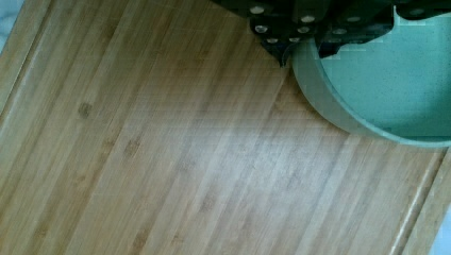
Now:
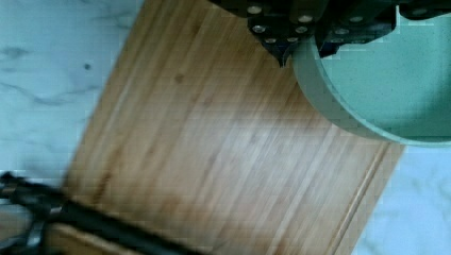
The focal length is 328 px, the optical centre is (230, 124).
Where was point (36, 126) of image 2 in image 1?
out of view
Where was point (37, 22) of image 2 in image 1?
out of view
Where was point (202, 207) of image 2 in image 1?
out of view
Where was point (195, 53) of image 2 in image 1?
[109, 70]
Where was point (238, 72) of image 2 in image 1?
[179, 98]
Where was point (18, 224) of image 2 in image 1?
out of view
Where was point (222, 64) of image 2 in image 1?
[154, 85]
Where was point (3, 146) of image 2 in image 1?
out of view
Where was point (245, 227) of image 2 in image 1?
out of view
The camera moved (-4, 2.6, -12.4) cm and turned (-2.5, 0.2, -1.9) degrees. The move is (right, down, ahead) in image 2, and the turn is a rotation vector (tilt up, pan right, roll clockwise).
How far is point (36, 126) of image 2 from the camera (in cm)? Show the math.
Match in image 1: out of view, so can't triangulate
Depth by eye ≈ 34.8 cm
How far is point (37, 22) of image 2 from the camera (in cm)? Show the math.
Match in image 1: out of view, so can't triangulate
Depth by eye ≈ 34.3 cm
